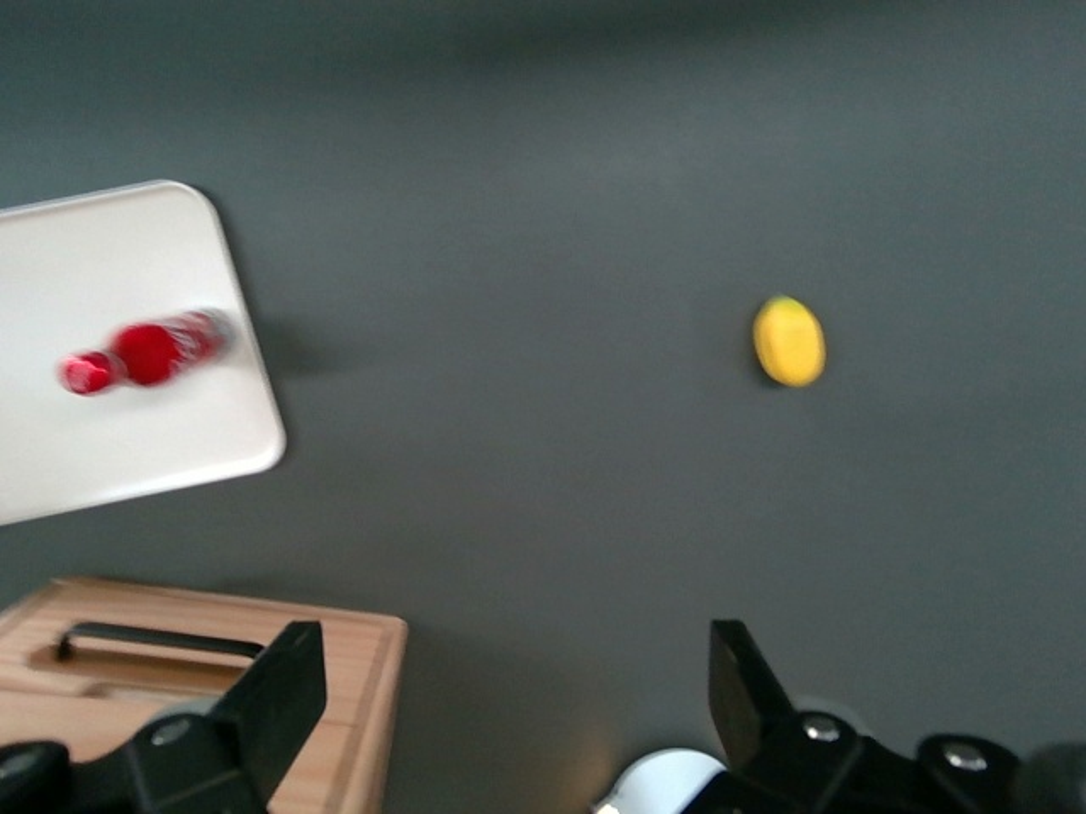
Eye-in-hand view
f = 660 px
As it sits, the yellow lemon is 0.042 m tall.
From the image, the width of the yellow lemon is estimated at 0.063 m.
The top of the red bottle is 0.166 m above the tabletop.
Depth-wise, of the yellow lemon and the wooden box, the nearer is the wooden box.
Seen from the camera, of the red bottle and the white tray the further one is the white tray.
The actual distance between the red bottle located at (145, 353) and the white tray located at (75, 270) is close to 0.188 m.
